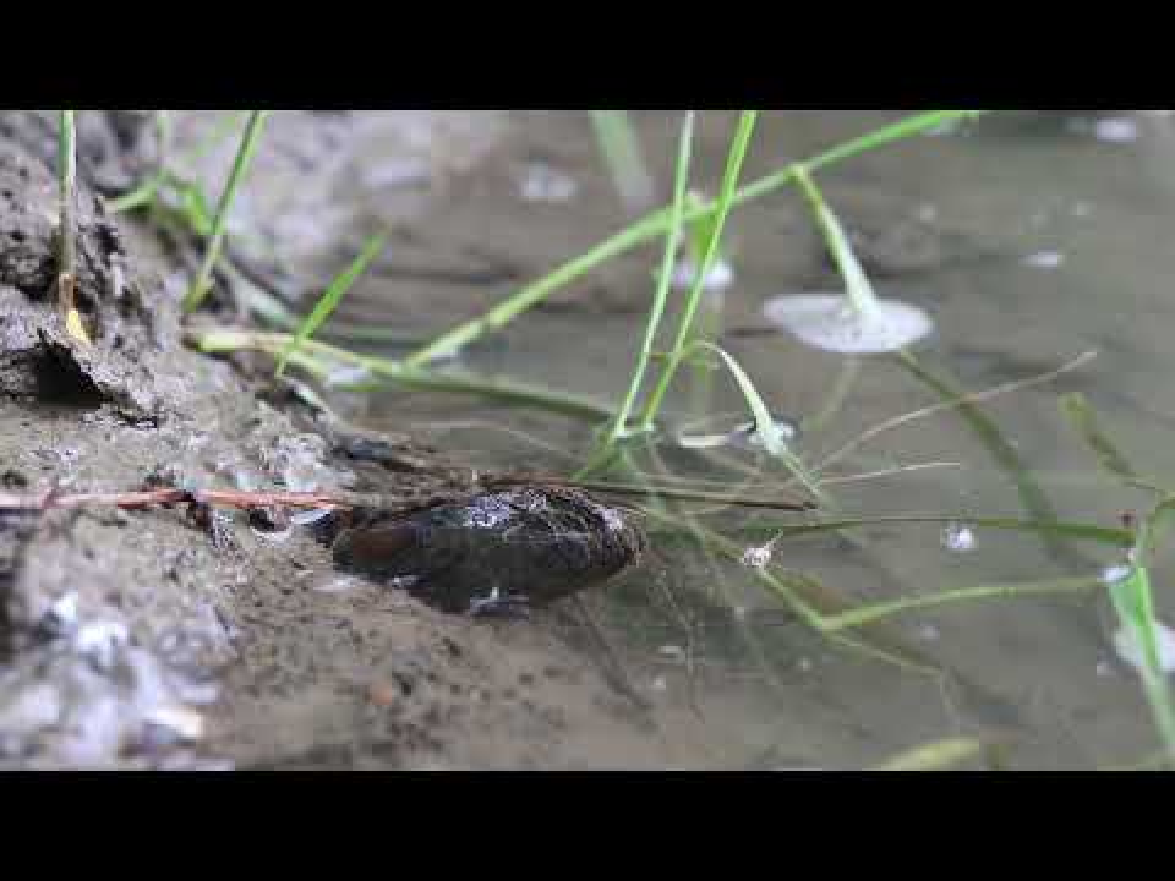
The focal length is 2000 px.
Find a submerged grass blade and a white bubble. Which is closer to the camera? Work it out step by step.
Submerged grass blade: at (963, 520), depth ≈ 43.6 cm
White bubble: at (848, 324), depth ≈ 55.6 cm
Comparison: 43.6 < 55.6
Closer to the camera: submerged grass blade
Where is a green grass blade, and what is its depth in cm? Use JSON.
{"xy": [659, 228], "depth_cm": 53.5}
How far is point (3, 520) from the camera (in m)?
0.390
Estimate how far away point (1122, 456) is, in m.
0.473
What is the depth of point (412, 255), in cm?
63.9
